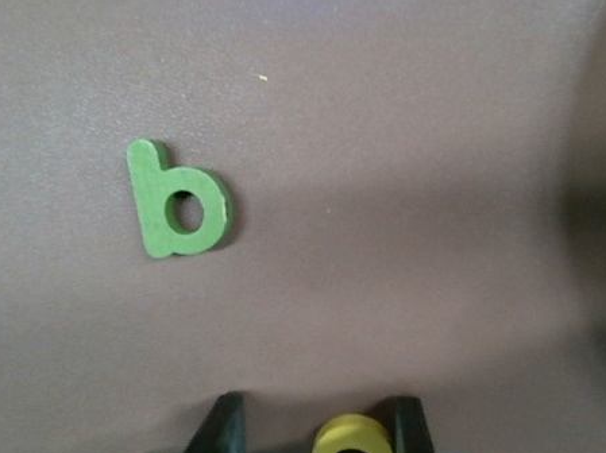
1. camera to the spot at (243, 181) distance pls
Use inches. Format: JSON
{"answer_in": 5.9}
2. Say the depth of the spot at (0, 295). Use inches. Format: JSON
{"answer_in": 6.3}
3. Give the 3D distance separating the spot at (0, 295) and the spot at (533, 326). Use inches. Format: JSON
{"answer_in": 6.1}
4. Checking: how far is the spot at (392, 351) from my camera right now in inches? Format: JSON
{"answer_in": 5.9}
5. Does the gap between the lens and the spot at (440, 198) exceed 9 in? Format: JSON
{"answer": false}
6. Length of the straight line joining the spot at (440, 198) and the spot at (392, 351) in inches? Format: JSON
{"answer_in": 1.8}
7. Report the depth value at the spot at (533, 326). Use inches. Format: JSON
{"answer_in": 5.7}
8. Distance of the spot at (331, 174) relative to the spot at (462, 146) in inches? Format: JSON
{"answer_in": 1.5}
